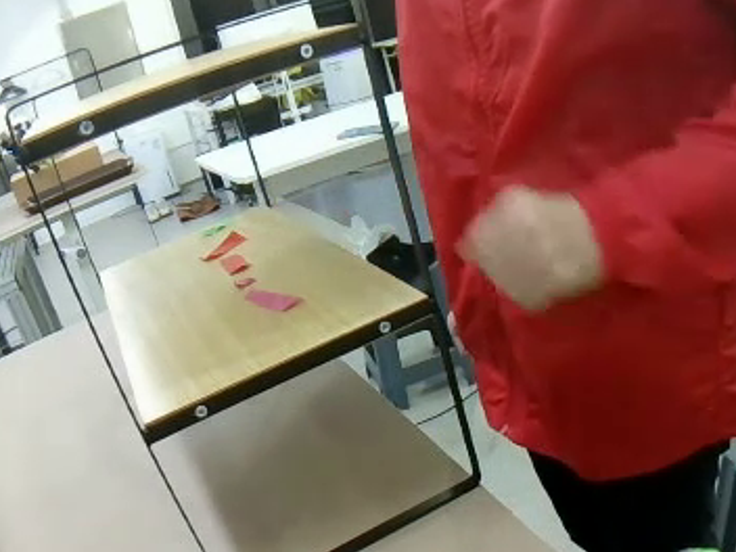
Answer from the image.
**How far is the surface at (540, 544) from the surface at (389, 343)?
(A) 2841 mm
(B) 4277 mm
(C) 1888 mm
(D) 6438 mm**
(C)

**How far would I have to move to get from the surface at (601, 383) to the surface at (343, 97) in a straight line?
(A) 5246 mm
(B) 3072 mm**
(A)

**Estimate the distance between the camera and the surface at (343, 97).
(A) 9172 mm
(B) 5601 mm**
(B)

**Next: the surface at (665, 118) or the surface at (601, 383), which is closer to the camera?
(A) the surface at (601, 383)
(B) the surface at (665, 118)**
(B)

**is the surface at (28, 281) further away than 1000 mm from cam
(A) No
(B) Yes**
(B)

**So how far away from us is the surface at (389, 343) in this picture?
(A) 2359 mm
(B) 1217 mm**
(A)

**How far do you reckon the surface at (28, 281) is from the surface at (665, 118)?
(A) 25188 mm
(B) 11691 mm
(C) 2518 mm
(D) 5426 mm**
(C)

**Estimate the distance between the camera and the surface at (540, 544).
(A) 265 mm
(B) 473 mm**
(B)

